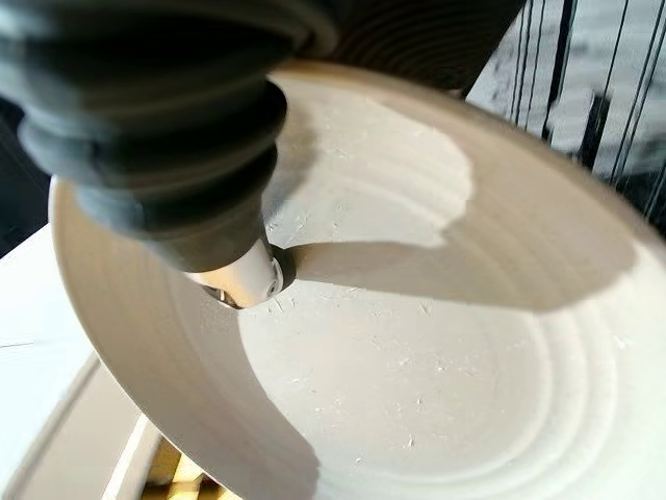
I need to know: is the point at x=394, y=439 over 7.4 cm from the camera?
[A] No [B] Yes
[B] Yes
Camera distance of the point at x=201, y=317?
[A] 24.5 cm [B] 14.4 cm [C] 41.7 cm
[B] 14.4 cm
Tell me the distance from the viewpoint to the point at x=384, y=322.
[A] 41.1 cm [B] 12.1 cm [C] 22.3 cm [D] 6.6 cm
[B] 12.1 cm
Which is further into the scene, the point at x=102, y=321 or the point at x=460, y=275?
[A] the point at x=460, y=275 [B] the point at x=102, y=321
[B] the point at x=102, y=321
How far away does the point at x=292, y=125 sit from the point where this was shot?
[A] 8.1 cm [B] 20.3 cm [C] 32.1 cm [D] 12.8 cm
[A] 8.1 cm
If I'm looking through this camera, how far away is the point at x=122, y=310?
[A] 18.0 cm [B] 8.7 cm [C] 12.5 cm [D] 26.0 cm
[C] 12.5 cm
